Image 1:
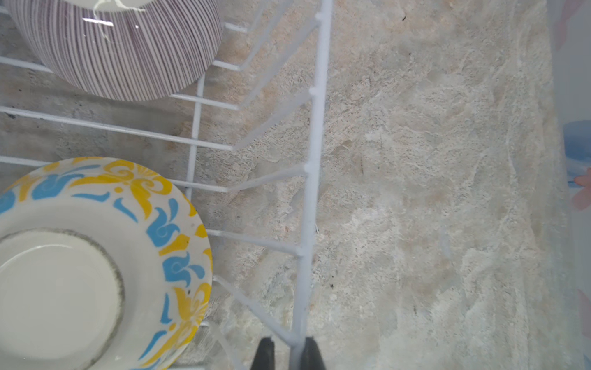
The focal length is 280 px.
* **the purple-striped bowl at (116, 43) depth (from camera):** 4.8in
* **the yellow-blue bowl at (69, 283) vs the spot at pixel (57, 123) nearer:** The yellow-blue bowl at (69, 283)
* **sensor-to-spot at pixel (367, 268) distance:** 8.7in
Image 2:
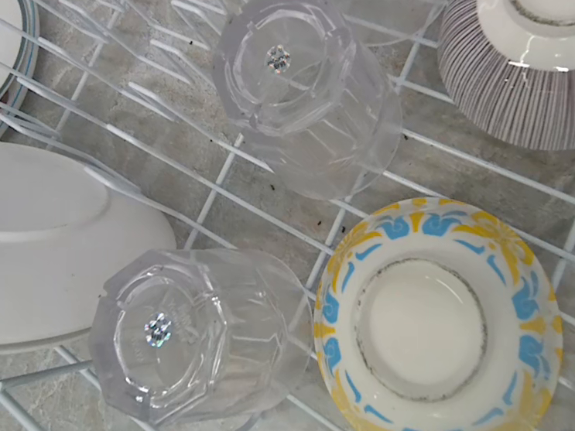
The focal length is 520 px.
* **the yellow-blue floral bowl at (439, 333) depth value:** 8.5in
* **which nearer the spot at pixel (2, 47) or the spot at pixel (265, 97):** The spot at pixel (265, 97)
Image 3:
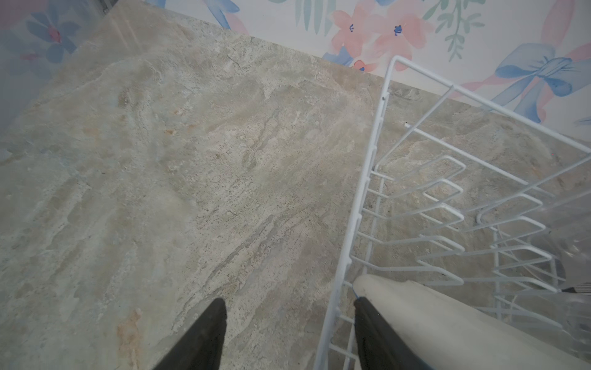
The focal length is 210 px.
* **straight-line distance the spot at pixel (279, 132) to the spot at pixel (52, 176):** 9.6in
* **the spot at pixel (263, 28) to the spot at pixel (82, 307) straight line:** 15.8in
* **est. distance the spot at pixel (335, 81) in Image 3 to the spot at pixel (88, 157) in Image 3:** 13.2in
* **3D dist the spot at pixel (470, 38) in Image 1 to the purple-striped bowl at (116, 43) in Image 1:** 11.9in
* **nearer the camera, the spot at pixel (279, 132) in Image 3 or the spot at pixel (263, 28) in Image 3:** The spot at pixel (279, 132) in Image 3
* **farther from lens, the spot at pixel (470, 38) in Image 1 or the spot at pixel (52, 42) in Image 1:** The spot at pixel (470, 38) in Image 1
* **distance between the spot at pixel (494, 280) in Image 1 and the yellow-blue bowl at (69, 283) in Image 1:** 12.3in
